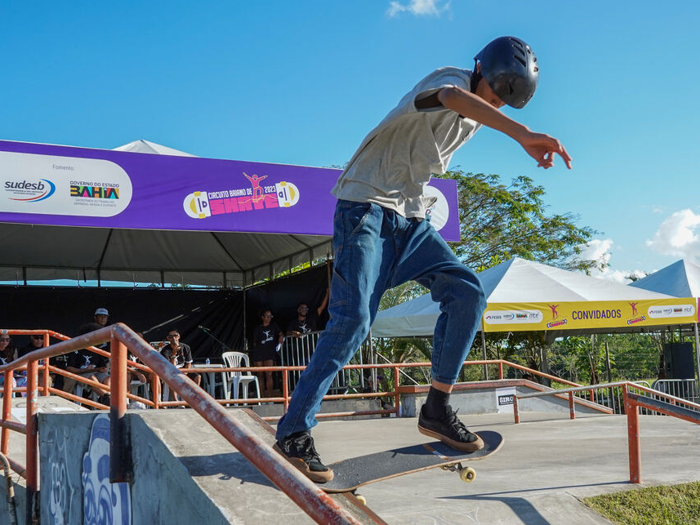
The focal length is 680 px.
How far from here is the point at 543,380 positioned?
19.4 m

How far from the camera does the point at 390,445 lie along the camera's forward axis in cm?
698

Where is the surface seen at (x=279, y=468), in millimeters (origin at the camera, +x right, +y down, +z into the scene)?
(-187, 550, 1807)

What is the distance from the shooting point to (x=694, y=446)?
251 inches

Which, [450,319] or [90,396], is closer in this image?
[450,319]

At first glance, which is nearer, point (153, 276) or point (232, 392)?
point (232, 392)

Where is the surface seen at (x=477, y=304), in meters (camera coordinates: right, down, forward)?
(0.55, 0.18, 2.88)

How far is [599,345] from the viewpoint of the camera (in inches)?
1069

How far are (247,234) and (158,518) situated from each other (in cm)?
1221

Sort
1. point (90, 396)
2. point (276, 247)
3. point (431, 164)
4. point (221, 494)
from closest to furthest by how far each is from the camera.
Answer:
1. point (221, 494)
2. point (431, 164)
3. point (90, 396)
4. point (276, 247)

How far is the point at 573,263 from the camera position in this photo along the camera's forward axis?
28280 mm

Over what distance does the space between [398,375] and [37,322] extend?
8.25m

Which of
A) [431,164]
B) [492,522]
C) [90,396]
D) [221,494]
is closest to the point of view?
[221,494]

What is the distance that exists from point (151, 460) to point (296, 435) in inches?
25.3

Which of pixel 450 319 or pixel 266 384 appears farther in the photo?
pixel 266 384

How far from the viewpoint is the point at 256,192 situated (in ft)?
36.5

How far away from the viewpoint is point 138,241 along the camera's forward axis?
1532cm

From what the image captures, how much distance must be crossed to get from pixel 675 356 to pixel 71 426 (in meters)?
16.7

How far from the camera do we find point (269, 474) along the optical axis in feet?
5.97

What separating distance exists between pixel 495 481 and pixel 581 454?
1836mm

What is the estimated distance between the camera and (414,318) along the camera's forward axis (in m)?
14.5

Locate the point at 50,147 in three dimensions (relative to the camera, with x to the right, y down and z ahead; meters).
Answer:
(-4.16, -1.59, 9.92)

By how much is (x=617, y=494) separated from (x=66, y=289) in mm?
14177
